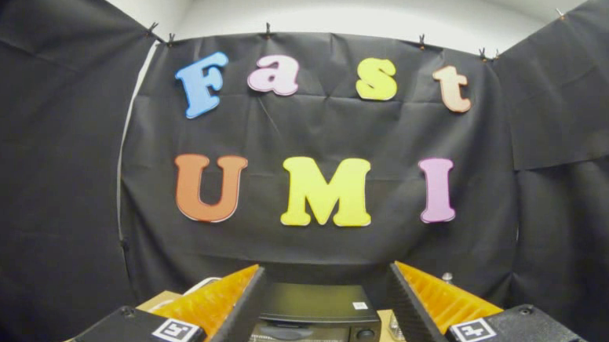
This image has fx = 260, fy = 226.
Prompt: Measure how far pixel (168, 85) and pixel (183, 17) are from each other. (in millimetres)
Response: 928 mm

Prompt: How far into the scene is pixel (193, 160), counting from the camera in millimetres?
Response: 1009 mm

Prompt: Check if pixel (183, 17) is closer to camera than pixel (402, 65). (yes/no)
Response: No

